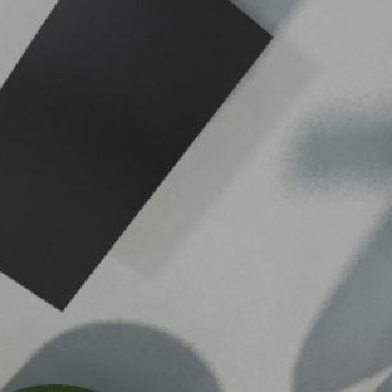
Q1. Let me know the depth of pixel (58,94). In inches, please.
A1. 4 in

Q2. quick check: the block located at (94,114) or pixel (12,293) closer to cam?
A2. The block located at (94,114)

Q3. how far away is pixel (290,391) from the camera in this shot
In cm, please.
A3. 16 cm

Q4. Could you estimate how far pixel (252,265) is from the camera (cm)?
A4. 15 cm

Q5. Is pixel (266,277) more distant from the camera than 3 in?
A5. Yes

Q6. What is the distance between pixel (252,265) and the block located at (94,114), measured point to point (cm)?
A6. 7 cm

